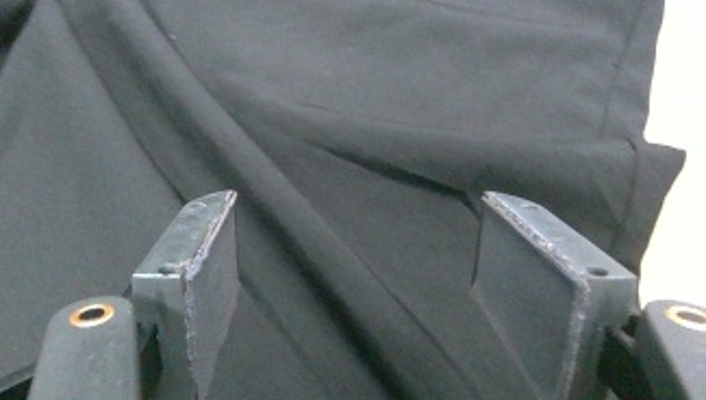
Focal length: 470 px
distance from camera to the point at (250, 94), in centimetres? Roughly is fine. 20 centimetres or so.
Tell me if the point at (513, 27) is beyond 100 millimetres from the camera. yes
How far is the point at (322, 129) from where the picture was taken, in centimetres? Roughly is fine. Roughly 19 centimetres from the viewpoint.
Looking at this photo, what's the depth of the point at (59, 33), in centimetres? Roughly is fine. Close to 20 centimetres.
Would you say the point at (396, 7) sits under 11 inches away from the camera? yes
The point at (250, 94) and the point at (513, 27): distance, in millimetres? Approximately 127 millimetres.
